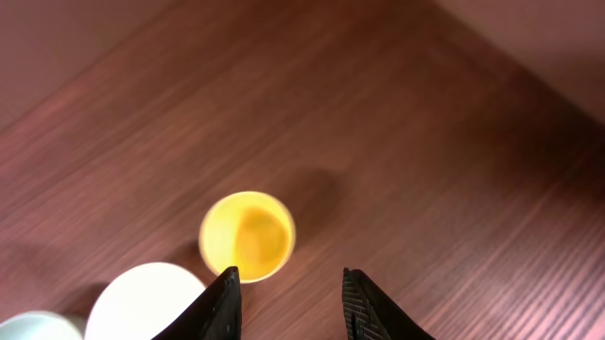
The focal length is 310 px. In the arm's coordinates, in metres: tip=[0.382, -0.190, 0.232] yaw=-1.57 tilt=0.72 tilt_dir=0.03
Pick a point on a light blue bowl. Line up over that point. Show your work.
Light blue bowl: at (34, 325)
Going straight down, the gripper lands at: (306, 266)
Error right in the image: about -0.262 m
Error up in the image: about -0.058 m
Image right, in the arm's axes = (cos(yaw), sin(yaw)) = (cos(-1.57), sin(-1.57)) = (0.001, -1.000)
Image up, in the arm's axes = (-sin(yaw), cos(yaw)) = (1.000, 0.001)
Move = error right * image right + error up * image up = -0.262 * (0.001, -1.000) + (-0.058) * (1.000, 0.001) = (-0.058, 0.262) m
New position = tip + move = (0.382, -0.190) + (-0.058, 0.262) = (0.324, 0.072) m
Distance to move = sqrt((-0.058)^2 + 0.262^2) = 0.268 m
Lined up already (within 0.02 m)? 0.268 >= 0.02, so no
